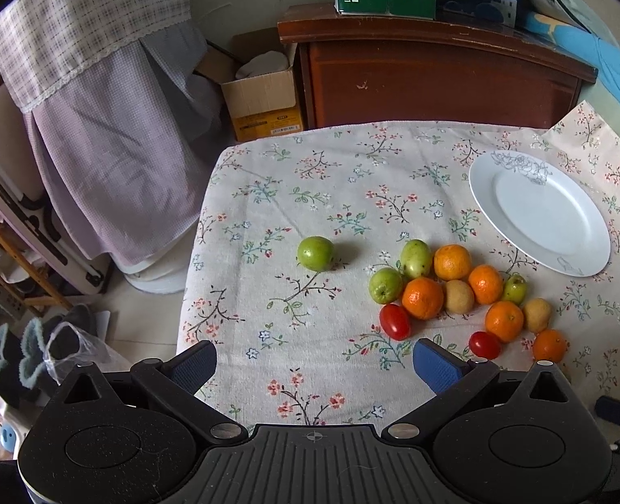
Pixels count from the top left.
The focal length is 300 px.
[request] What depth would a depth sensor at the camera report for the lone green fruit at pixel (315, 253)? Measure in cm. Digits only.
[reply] 24.3
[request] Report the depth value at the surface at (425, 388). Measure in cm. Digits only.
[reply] 18.6
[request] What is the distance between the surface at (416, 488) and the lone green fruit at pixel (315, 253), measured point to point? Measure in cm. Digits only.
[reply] 20.8
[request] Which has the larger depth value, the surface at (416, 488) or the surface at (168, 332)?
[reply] surface at (168, 332)
